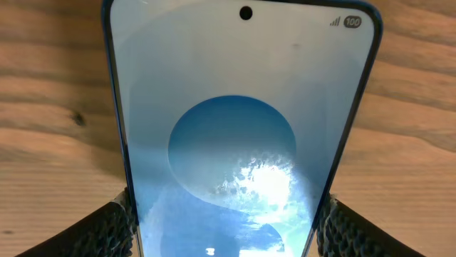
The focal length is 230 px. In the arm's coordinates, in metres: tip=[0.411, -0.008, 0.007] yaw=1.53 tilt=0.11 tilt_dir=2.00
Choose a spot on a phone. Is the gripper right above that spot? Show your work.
Phone: at (239, 72)
Spot straight below the gripper: (227, 210)
Offset right in the picture ≈ 0.003 m
Offset up in the picture ≈ 0.057 m
Picture right, in the arm's axes = (cos(yaw), sin(yaw)) = (cos(1.53), sin(1.53)) = (0.041, 0.999)
Picture up, in the arm's axes = (-sin(yaw), cos(yaw)) = (-0.999, 0.041)
Move = offset right × picture right + offset up × picture up = 0.003 × (0.041, 0.999) + 0.057 × (-0.999, 0.041) = (-0.057, 0.005) m
New position = tip + move = (0.411, -0.008) + (-0.057, 0.005) = (0.354, -0.003) m
Length of the move = √((-0.057)² + 0.005²) = 0.057 m
Lined up (within 0.02 m)? 0.057 ≥ 0.02, so no
